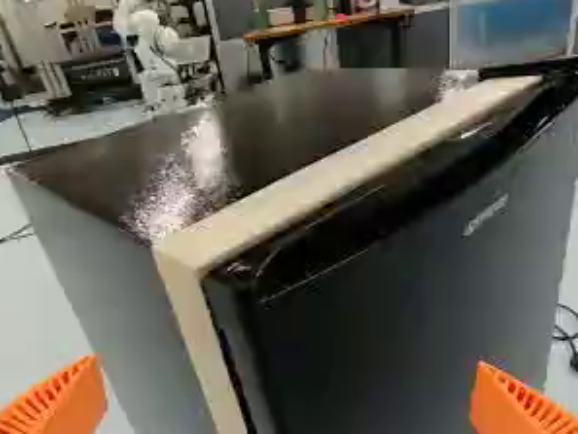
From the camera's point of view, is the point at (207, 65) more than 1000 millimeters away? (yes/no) Yes.
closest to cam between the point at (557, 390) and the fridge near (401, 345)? The fridge near (401, 345).
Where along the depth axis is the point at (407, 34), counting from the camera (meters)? Roughly 3.498 meters.
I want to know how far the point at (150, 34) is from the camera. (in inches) Roughly 99.8 inches.
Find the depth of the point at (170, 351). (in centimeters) Roughly 34.0 centimeters.
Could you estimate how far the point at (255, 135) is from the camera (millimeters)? Roughly 452 millimeters.
